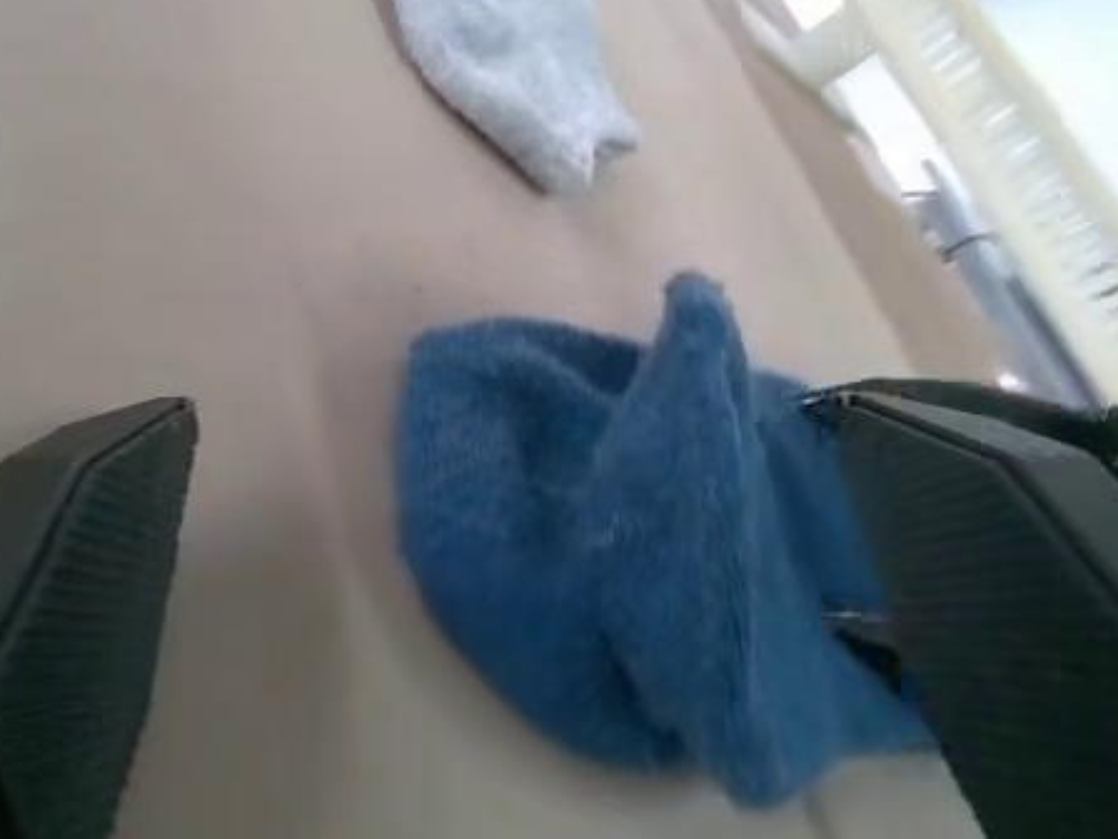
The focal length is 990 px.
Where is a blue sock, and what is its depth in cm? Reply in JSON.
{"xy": [622, 543], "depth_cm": 13.4}
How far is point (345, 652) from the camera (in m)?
0.12
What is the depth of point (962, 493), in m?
0.08
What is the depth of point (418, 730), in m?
0.12
